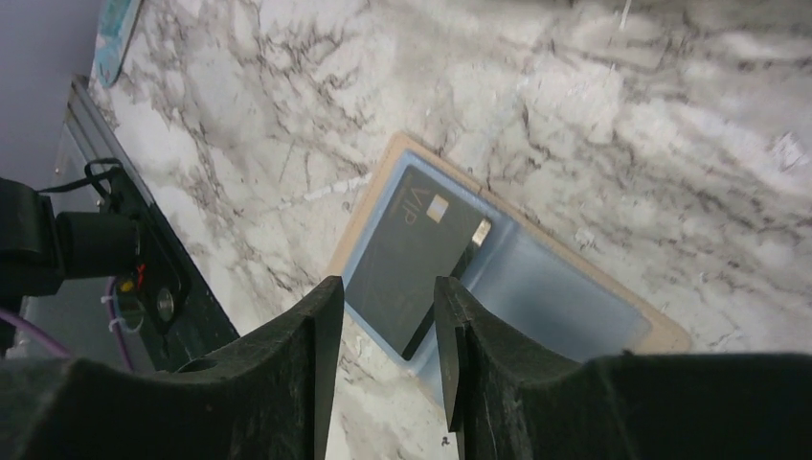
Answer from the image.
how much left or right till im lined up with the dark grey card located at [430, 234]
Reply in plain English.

Estimate: 0.018 meters right.

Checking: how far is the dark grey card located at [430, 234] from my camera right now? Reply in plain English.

Roughly 0.200 meters.

